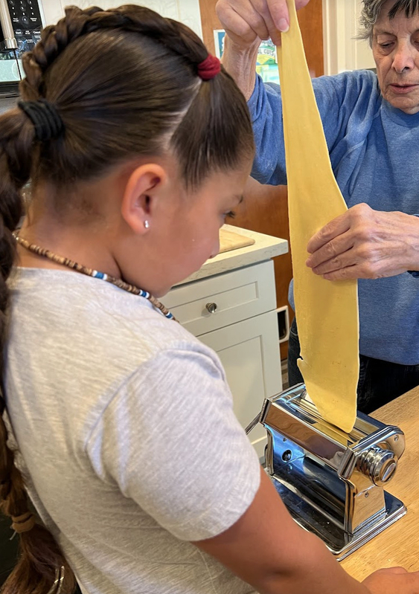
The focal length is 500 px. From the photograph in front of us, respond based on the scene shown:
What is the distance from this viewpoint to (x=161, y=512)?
37cm

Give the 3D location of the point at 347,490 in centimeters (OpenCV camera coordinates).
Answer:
(17, 24, 60)

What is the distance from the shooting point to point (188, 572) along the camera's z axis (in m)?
0.48

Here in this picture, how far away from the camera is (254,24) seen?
26.0 inches

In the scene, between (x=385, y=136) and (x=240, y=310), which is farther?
(x=240, y=310)

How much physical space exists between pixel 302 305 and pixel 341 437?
0.60 feet

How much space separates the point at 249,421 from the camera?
1.76m

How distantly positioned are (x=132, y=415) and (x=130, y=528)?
0.16 metres

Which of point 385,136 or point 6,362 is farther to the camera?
point 385,136

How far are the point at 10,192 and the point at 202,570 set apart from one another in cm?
40

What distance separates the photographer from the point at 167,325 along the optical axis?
385 mm

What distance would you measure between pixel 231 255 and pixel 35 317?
45.0 inches

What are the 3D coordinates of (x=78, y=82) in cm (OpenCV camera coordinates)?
(-11, -17, 40)

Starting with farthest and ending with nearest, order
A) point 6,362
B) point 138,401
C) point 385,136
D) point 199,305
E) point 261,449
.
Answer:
1. point 261,449
2. point 199,305
3. point 385,136
4. point 6,362
5. point 138,401

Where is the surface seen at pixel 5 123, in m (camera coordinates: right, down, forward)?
(-0.17, -0.14, 0.40)

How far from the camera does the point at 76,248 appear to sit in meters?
0.43

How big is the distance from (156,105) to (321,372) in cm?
41

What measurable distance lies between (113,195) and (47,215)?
67 mm

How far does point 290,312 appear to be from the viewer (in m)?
2.44

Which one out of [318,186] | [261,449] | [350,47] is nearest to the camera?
[318,186]

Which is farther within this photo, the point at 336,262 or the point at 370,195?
the point at 370,195

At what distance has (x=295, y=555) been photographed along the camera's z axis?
0.42 m

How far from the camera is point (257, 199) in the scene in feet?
7.17
